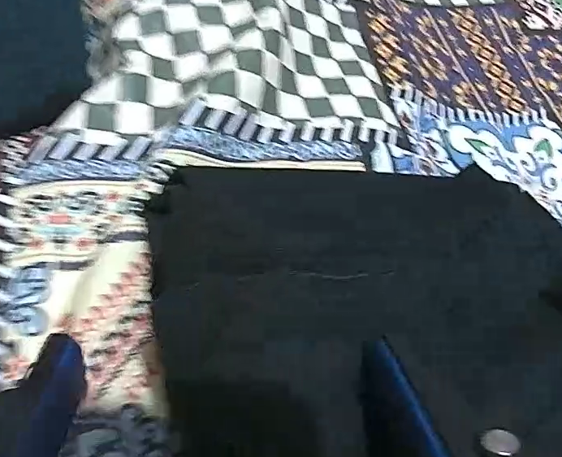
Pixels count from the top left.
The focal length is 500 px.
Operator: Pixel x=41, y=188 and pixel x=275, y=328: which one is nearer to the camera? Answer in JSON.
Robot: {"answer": "pixel x=275, y=328"}
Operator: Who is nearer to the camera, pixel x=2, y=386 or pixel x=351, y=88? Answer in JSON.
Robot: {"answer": "pixel x=2, y=386"}
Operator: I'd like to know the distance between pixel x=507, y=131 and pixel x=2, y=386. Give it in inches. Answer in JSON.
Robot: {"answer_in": 14}
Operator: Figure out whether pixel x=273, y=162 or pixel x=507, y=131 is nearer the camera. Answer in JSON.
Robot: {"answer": "pixel x=273, y=162"}
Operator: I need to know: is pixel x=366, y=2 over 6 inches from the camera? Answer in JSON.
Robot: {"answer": true}
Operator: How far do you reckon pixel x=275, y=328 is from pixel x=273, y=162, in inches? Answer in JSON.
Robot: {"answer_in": 4}
